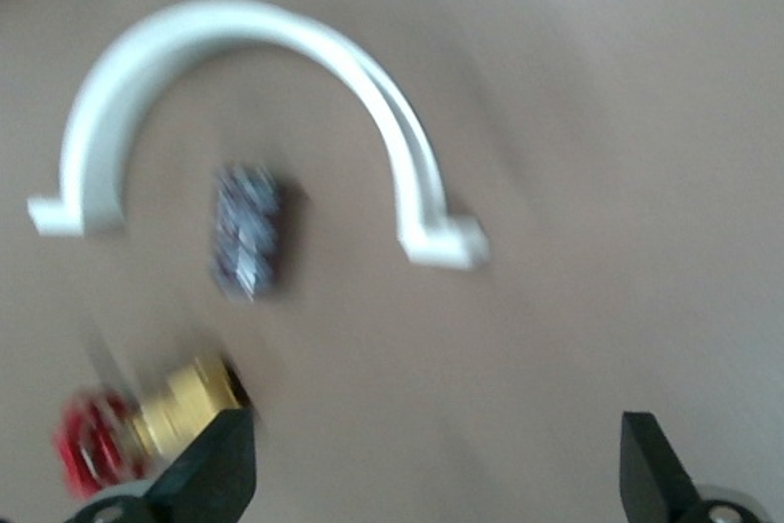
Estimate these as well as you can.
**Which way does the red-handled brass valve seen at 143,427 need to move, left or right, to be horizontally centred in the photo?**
right

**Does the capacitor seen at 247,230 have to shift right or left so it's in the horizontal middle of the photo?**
right

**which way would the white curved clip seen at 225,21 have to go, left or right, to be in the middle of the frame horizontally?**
right

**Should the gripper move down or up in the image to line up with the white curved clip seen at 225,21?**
up

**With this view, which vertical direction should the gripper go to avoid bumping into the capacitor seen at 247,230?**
down

